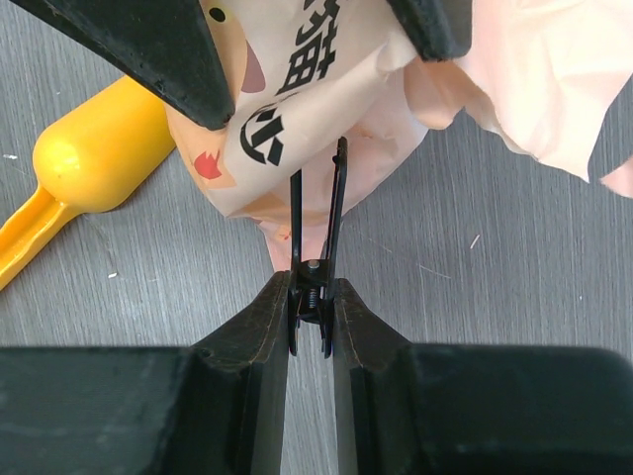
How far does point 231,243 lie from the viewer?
28.3 cm

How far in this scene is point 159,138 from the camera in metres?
0.26

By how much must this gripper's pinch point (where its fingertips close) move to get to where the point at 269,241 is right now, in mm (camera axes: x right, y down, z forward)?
(-32, -15, 129)

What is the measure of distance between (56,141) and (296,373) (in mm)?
224

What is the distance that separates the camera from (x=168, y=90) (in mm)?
116

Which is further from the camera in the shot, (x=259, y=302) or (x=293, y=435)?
(x=293, y=435)

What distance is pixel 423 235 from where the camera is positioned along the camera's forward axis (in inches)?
11.67

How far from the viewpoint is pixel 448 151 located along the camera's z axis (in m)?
0.29

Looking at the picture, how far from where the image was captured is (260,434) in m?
0.06

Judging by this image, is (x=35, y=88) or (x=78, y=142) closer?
(x=78, y=142)

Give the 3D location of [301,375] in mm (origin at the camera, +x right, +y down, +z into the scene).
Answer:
(-13, 107, 298)

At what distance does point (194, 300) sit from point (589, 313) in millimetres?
318

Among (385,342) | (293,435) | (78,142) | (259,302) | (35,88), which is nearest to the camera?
(385,342)

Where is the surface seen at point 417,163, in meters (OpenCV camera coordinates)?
(0.075, -0.055, 0.290)

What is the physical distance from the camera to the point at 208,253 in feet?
0.92

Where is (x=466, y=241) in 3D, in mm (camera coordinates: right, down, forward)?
(115, 4, 300)

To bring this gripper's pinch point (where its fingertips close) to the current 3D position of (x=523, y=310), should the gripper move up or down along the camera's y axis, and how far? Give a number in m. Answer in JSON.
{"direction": "down", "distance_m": 0.041}

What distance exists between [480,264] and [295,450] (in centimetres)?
20.7

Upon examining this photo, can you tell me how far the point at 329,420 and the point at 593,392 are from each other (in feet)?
0.99

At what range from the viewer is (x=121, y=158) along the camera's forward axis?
24.0cm

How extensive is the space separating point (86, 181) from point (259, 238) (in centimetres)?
11.6

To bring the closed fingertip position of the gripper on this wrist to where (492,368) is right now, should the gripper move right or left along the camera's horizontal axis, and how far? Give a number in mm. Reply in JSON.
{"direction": "right", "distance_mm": 18}

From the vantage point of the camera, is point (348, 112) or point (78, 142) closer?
point (348, 112)

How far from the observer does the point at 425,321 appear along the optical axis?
0.30 metres

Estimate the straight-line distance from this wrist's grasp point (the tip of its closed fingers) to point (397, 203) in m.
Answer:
0.16

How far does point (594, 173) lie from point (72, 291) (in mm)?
407

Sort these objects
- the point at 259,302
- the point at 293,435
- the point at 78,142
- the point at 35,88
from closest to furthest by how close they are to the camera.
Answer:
the point at 259,302, the point at 78,142, the point at 35,88, the point at 293,435
